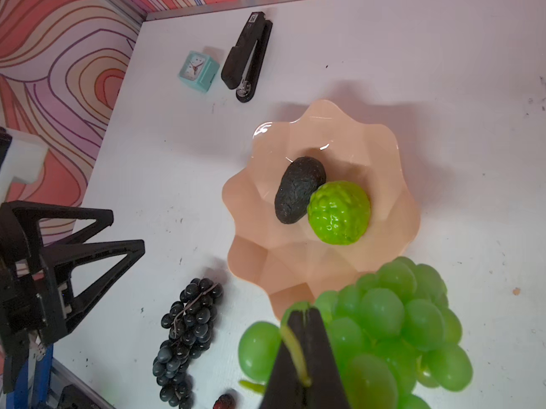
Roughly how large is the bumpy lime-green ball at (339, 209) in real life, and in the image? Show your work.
True size ≈ 6.9 cm
Opposite edges: (339, 181), (339, 244)
Size in pixels = 244 - 181 = 63 px
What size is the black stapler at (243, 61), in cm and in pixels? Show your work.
True size ≈ 14.1 cm
Opposite edges: (236, 89), (256, 12)
Size in pixels = sqrt((256 - 236)^2 + (89 - 12)^2) = 80 px
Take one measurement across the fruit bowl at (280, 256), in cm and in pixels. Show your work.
True size ≈ 23.7 cm
Opposite edges: (233, 238), (399, 158)
Size in pixels = sqrt((399 - 233)^2 + (238 - 158)^2) = 184 px
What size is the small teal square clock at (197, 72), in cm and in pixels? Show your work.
True size ≈ 6.6 cm
Opposite edges: (190, 86), (206, 55)
Size in pixels = sqrt((206 - 190)^2 + (86 - 55)^2) = 35 px
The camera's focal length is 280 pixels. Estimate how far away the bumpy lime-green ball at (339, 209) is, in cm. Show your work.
Distance from the camera = focal length * true size / size in pixels = 280 * 6.9 / 63 = 30.7 cm
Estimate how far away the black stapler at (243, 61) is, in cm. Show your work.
Distance from the camera = focal length * true size / size in pixels = 280 * 14.1 / 80 = 49.4 cm
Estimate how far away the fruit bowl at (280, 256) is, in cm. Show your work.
Distance from the camera = focal length * true size / size in pixels = 280 * 23.7 / 184 = 36.1 cm
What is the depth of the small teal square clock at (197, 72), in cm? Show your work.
Distance from the camera = focal length * true size / size in pixels = 280 * 6.6 / 35 = 52.8 cm
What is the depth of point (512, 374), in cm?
28.0
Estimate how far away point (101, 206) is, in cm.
59.5
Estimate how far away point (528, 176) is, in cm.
31.4
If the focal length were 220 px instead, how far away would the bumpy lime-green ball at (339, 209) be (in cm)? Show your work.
Distance from the camera = focal length * true size / size in pixels = 220 * 6.9 / 63 = 24.1 cm
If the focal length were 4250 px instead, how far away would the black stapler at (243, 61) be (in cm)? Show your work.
Distance from the camera = focal length * true size / size in pixels = 4250 * 14.1 / 80 = 749.1 cm
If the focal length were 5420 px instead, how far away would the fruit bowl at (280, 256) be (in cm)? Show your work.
Distance from the camera = focal length * true size / size in pixels = 5420 * 23.7 / 184 = 698.1 cm
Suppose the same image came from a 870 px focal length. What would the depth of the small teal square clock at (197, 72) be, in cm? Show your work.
Distance from the camera = focal length * true size / size in pixels = 870 * 6.6 / 35 = 164.1 cm
